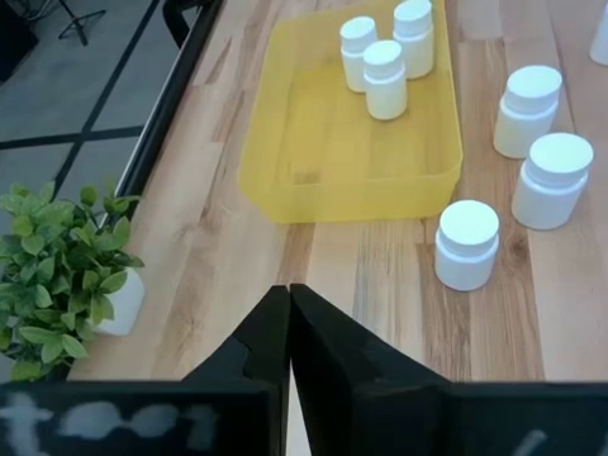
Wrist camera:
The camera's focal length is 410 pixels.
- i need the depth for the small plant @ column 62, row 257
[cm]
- 32.3 cm
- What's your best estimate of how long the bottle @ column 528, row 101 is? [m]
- 0.076 m
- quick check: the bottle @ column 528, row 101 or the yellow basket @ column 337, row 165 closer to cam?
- the bottle
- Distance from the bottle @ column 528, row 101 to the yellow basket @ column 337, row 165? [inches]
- 6.8 in
